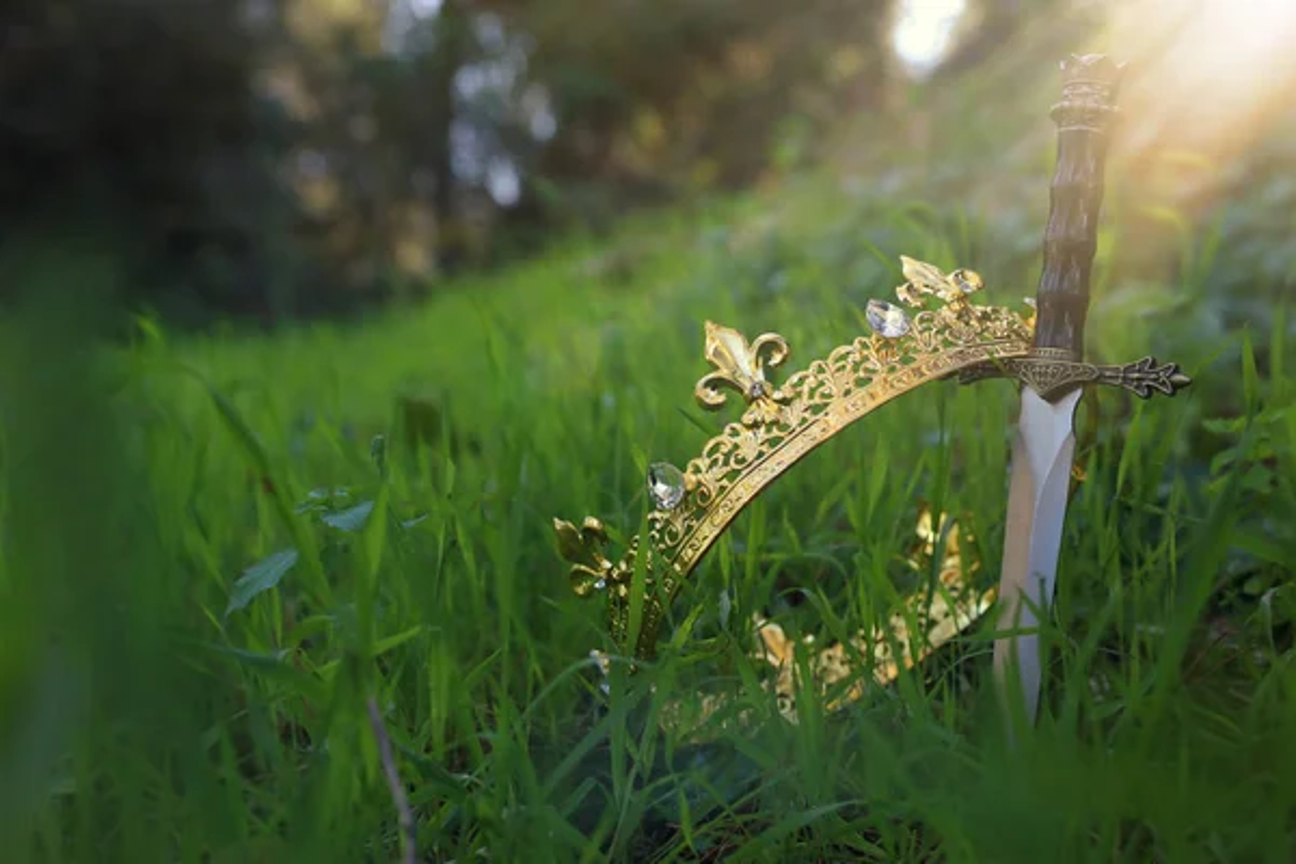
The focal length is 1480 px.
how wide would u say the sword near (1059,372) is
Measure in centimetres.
7 centimetres
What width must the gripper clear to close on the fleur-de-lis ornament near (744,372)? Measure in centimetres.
3 centimetres
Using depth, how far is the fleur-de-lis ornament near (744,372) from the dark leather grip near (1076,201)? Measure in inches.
5 inches
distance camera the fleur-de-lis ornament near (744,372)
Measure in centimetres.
50 centimetres
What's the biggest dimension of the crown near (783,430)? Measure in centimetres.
17 centimetres
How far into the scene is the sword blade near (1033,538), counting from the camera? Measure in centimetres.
47 centimetres
